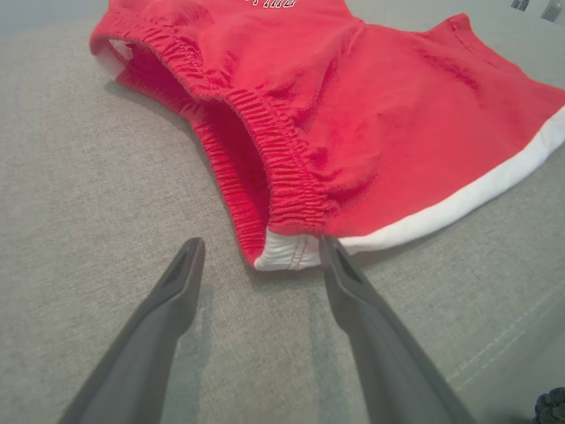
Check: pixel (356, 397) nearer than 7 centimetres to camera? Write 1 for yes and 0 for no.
0
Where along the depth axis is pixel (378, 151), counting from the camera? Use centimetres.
16.5
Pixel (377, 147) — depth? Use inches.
6.6
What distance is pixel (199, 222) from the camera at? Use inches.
5.3
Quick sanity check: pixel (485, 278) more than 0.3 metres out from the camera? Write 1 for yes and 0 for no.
0
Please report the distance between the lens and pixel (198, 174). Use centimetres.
14.9
